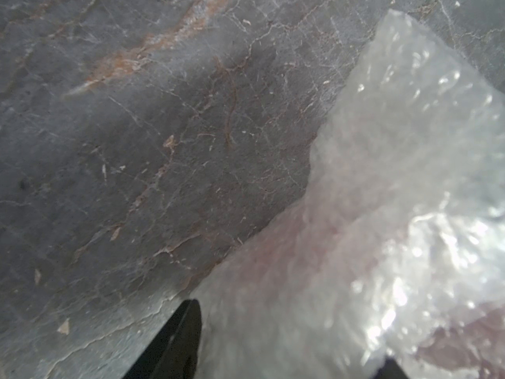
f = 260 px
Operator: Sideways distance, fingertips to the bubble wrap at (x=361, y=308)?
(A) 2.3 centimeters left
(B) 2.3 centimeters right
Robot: (B)
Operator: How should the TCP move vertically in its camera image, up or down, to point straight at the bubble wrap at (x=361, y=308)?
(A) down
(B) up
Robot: (B)
